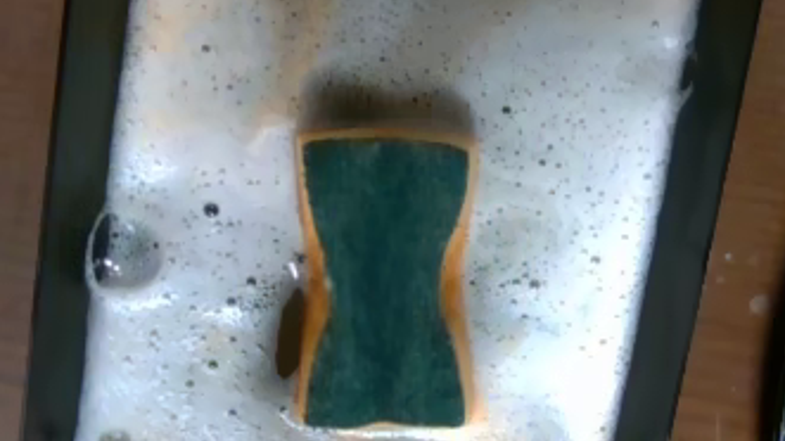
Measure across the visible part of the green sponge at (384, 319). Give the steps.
Real size ≈ 9.0 cm
Edges: (383, 430), (386, 129)
Apparent size = √((386 - 383)² + (430 - 129)²) = 301 px
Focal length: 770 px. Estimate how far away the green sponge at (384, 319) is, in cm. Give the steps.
Depth = focal length · real size / apparent size = 770 · 9.0 / 301 = 23.0 cm
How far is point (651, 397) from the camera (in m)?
0.263
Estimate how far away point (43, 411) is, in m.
0.244
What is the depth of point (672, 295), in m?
0.260
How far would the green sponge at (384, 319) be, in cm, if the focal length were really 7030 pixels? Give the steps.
Depth = focal length · real size / apparent size = 7030 · 9.0 / 301 = 210.2 cm
